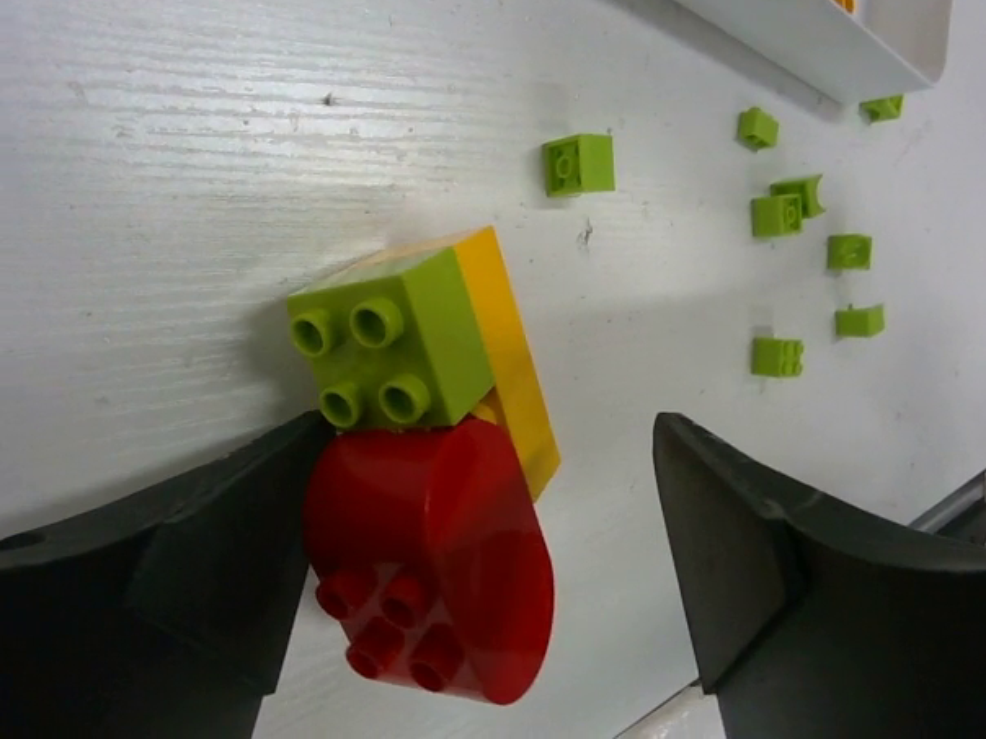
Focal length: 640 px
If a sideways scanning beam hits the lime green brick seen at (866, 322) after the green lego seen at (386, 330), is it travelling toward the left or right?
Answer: right
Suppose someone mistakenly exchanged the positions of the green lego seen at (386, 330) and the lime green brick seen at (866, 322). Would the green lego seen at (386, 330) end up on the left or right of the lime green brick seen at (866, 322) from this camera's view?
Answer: right
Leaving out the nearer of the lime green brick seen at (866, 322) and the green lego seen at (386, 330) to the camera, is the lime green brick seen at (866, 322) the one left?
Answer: yes
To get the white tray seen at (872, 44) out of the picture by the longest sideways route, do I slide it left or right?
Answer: left
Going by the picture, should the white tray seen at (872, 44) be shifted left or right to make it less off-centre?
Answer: left
